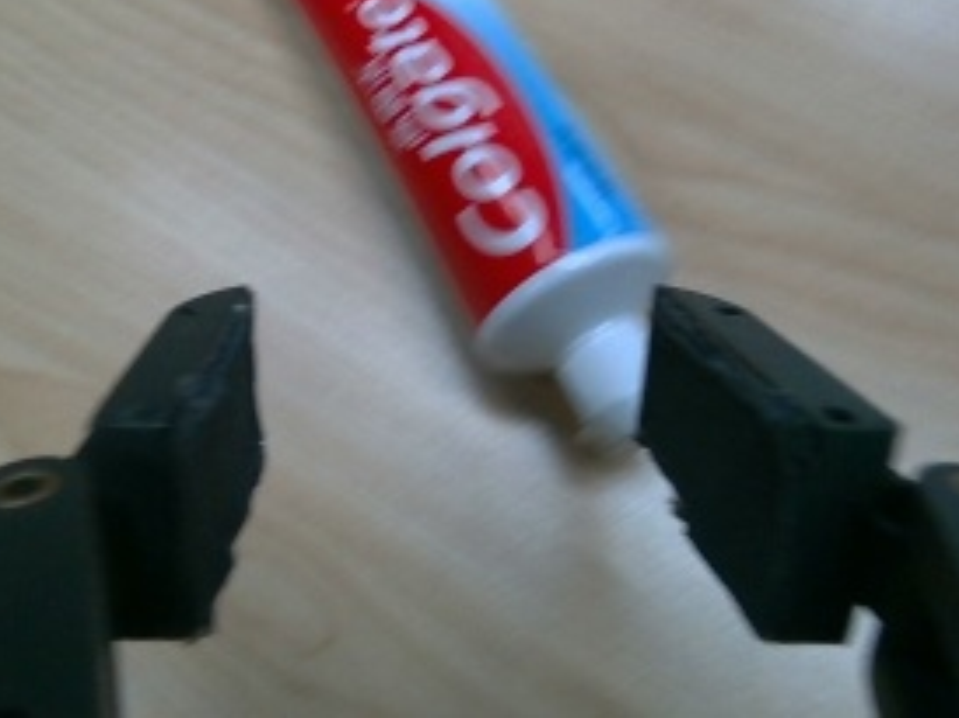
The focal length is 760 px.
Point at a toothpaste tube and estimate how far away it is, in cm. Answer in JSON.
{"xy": [551, 250], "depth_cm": 12.6}
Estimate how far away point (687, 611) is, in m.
0.135
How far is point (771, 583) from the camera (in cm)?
7.2
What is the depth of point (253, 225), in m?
0.179
